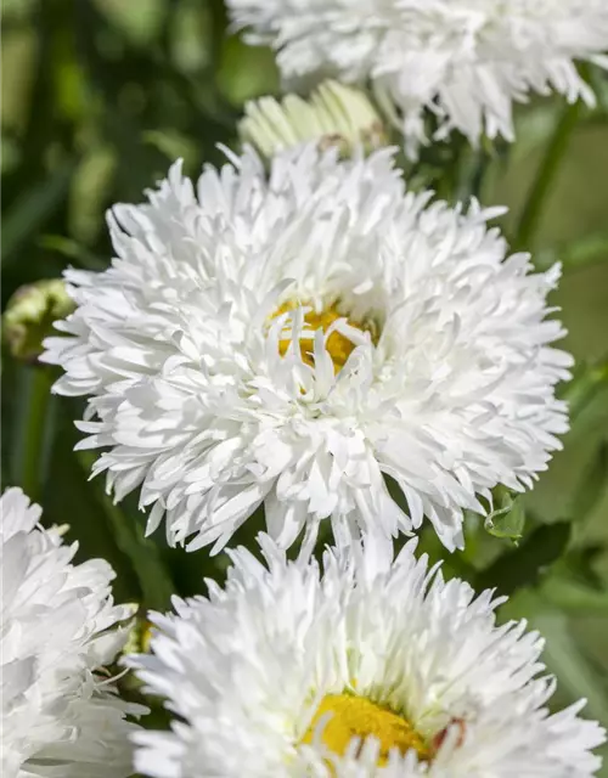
**Could you tell me how long the yellow disc floret located at 362,727 is in the real world, in mm? No need to be exact.**
17

**How far is the white flower located at 355,365 from me, looking through this camera, in mm? No need to be exact.**
296

**Ignore everything else; how wide is the white flower located at 355,365, in mm? No need to be exact.**
90

**Work out how far the yellow disc floret located at 362,727 is from the camera's viewpoint. Use mm. No need to be exact.**
267

